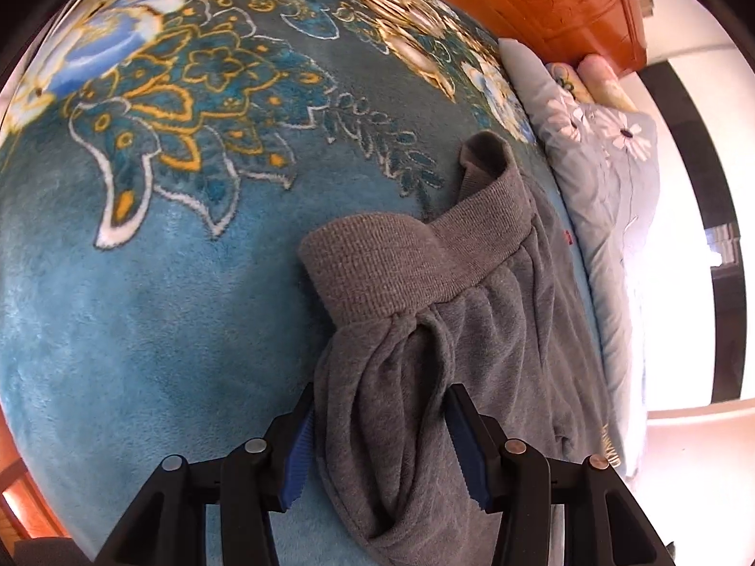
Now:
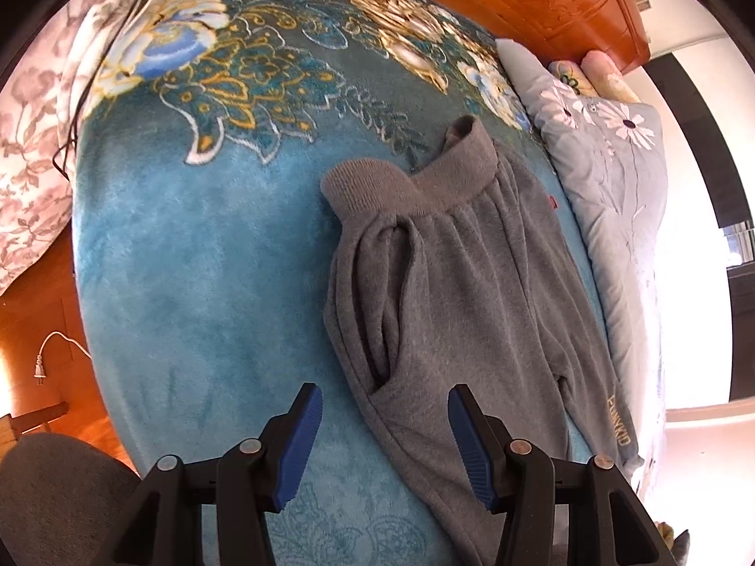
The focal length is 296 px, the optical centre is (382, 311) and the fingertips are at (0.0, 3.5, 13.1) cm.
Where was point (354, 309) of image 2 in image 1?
[356, 467]
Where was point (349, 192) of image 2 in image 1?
[346, 281]
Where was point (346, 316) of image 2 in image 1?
[342, 476]
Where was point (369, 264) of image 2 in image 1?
[374, 412]
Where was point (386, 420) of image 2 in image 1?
[389, 558]
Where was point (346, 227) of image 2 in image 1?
[340, 347]
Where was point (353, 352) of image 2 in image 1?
[352, 508]
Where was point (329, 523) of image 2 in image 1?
out of view
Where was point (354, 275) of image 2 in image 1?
[354, 428]
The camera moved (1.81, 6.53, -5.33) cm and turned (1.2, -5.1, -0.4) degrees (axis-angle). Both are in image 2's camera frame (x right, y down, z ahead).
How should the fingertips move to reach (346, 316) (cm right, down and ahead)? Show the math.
In image 1: (342, 476)
Lens distortion: too large to triangulate
Depth by eye ≈ 15.5 cm
Right of the camera = (x - centre x) · depth / focal length = (346 - 382) · 15.5 / 296 = -1.9 cm
Down from the camera = (y - centre y) · depth / focal length = (316 - 311) · 15.5 / 296 = 0.3 cm
Offset = (right, down, depth) - fingertips = (-1.9, 0.3, 15.5) - (0.0, 3.5, 13.1) = (-1.9, -3.2, 2.4) cm
Would the fingertips close on that exact spot? no
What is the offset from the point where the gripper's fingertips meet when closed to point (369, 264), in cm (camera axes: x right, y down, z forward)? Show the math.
In image 1: (374, 412)
Lens distortion: small
Corrected for the turn = (374, 412) rotated by (-1.2, 5.1, 0.4) degrees = (400, 419)
Disparity in y = 419 - 264 = 155 px
Pixels from centre = 419 - 311 = 108 px
Depth = (focal length · move down - pixels from centre · move ahead) / disparity = (296 · 6.53 - 108 · (-5.33)) / 155 = (1932.88 - (-575.64)) / 155 = 2508.52 / 155 = 16.2 cm
Right of the camera = (x - centre x) · depth / focal length = (369 - 382) · 16.2 / 296 = -0.7 cm
Down from the camera = (y - centre y) · depth / focal length = (264 - 311) · 16.2 / 296 = -2.6 cm
Offset = (right, down, depth) - fingertips = (-0.7, -2.6, 16.2) - (0.0, 3.5, 13.1) = (-0.7, -6.1, 3.1) cm
Would the fingertips close on that exact spot? no
